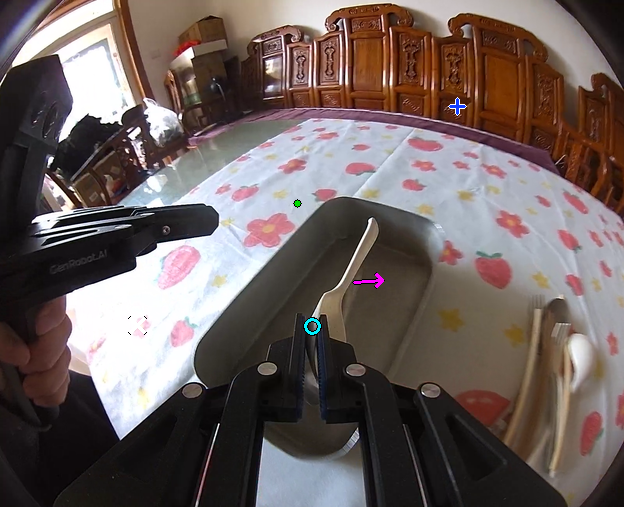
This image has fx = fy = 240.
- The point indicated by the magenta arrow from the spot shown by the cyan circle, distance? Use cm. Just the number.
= 12.8
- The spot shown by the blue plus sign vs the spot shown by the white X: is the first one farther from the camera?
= Yes
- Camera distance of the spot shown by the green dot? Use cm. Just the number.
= 33.7
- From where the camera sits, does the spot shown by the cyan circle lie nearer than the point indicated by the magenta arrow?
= Yes
